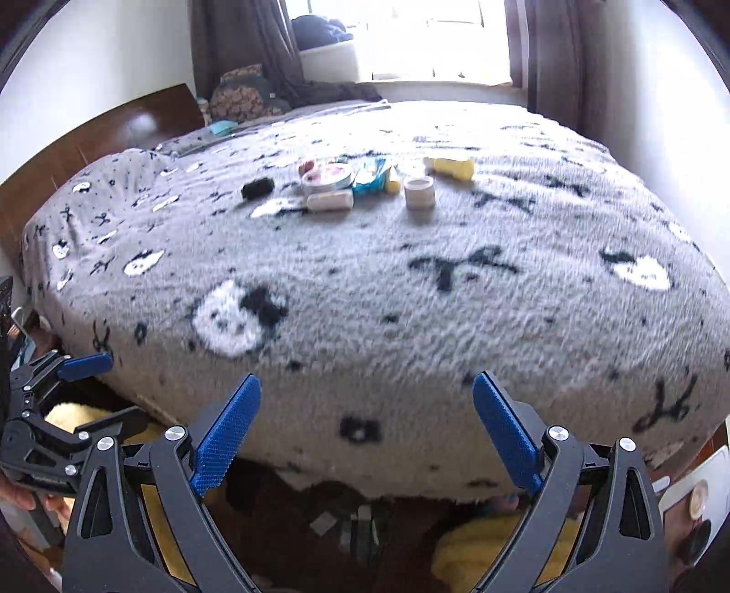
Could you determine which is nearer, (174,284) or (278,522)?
(174,284)

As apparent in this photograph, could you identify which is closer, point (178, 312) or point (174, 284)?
point (178, 312)

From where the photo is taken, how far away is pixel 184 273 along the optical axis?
27.2 cm

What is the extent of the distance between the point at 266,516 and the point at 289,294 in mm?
551

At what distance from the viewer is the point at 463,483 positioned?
185 mm

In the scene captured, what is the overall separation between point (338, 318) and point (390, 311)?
0.04m

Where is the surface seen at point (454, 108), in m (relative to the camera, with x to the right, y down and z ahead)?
(0.370, -0.782, 0.909)

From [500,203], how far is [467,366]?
213 millimetres

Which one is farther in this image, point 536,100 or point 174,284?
point 536,100

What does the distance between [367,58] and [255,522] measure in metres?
2.30

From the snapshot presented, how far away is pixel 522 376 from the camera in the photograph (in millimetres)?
144

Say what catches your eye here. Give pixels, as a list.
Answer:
- bright window (434, 36)

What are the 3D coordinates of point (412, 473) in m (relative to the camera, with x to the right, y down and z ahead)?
(0.037, 0.132, 0.184)

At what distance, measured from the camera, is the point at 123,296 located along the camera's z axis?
27.0cm

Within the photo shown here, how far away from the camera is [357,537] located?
0.40 m

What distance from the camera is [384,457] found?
17.5 cm

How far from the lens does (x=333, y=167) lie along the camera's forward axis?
13.94 inches

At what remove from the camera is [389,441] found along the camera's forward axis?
16.7 cm
